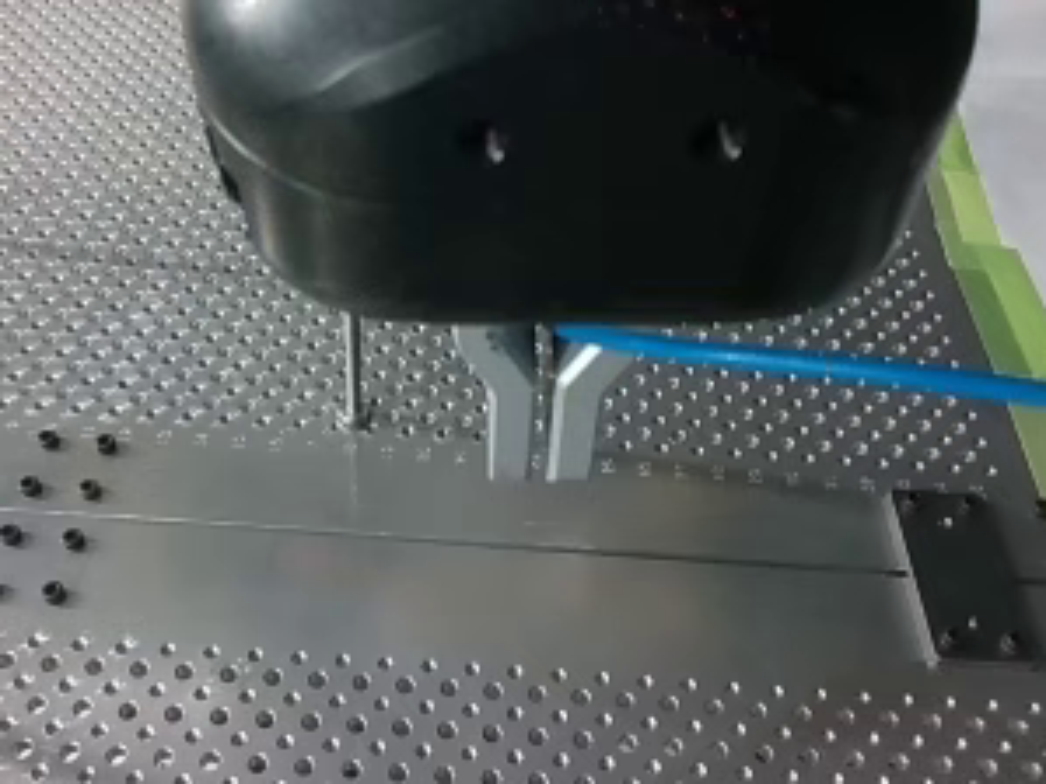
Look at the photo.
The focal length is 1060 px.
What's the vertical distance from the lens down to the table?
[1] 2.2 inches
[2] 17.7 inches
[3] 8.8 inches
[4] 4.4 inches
2
